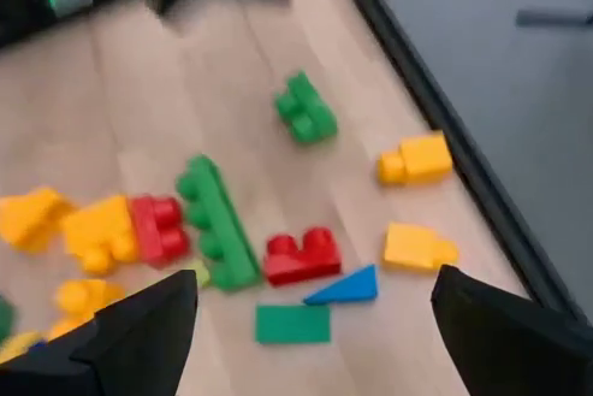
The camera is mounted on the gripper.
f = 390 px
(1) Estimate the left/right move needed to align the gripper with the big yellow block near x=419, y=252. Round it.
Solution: That's 10 centimetres to the right.
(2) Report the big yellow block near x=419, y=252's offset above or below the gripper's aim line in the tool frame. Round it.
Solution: Shift 8 centimetres down.
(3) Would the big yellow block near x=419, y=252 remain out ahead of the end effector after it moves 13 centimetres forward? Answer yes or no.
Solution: yes
